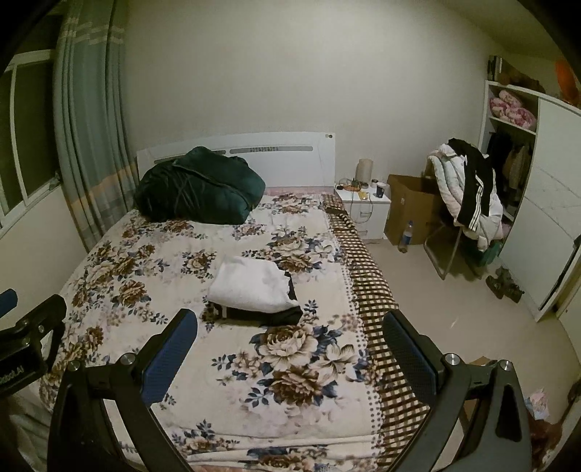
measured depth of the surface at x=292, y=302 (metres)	0.734
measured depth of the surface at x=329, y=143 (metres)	1.704
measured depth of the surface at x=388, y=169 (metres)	1.892
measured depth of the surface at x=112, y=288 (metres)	0.832
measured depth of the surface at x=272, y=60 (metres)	1.295
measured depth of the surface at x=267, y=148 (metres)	1.682
